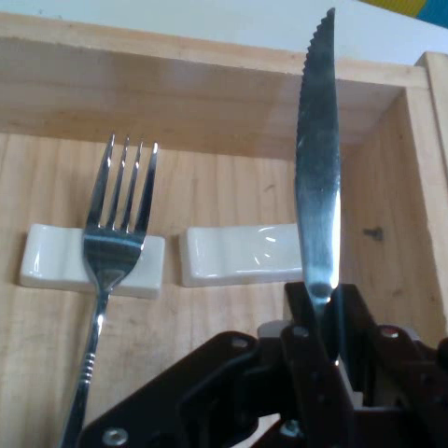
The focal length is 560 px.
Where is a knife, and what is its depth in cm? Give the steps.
Pixel: (317, 133)
Edges: (295, 183), (340, 183)
Size in the image = 340 - 295 = 45 px
Actual size ≈ 1.4 cm
Distance = focal length × actual size / size in the image = 560 × 1.4 / 45 = 17.4 cm
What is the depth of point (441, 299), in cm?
25.7
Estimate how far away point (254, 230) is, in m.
0.331
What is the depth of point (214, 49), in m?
0.288
